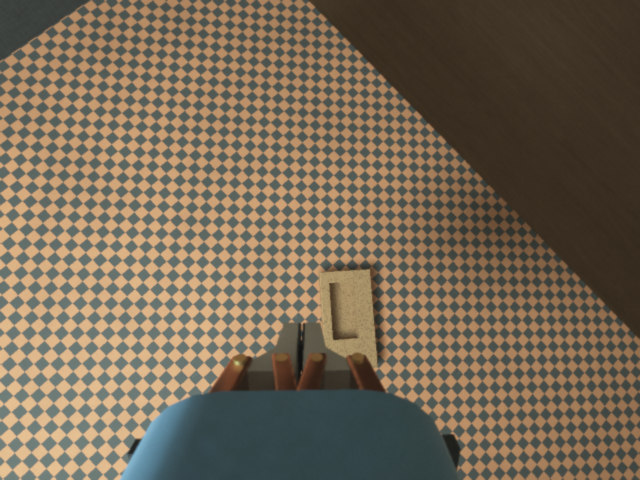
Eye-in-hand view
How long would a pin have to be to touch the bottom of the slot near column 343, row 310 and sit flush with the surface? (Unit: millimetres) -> 9 mm
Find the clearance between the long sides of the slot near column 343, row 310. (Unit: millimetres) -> 22 mm
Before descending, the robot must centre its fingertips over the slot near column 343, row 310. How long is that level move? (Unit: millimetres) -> 42 mm
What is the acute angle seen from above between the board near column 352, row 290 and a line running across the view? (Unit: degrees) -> 86°
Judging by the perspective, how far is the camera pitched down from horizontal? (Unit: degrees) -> 80°
